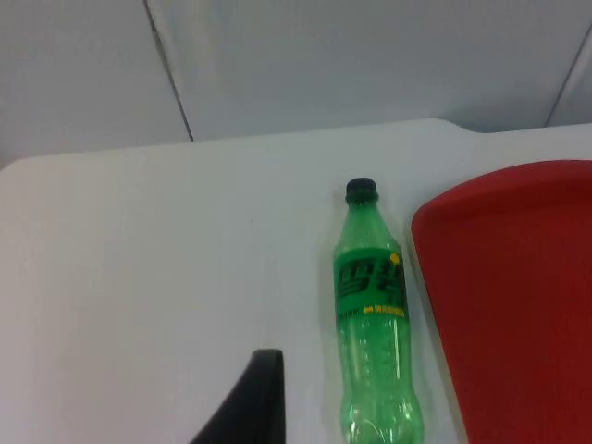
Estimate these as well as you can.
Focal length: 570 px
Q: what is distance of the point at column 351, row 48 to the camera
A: 52.2 centimeters
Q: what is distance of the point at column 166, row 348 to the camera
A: 49.5 centimeters
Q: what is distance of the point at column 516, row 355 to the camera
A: 47.3 centimeters
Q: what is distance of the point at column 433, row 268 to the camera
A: 50.9 centimeters
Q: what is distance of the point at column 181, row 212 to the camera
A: 56.6 centimeters
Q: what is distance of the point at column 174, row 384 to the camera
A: 47.9 centimeters
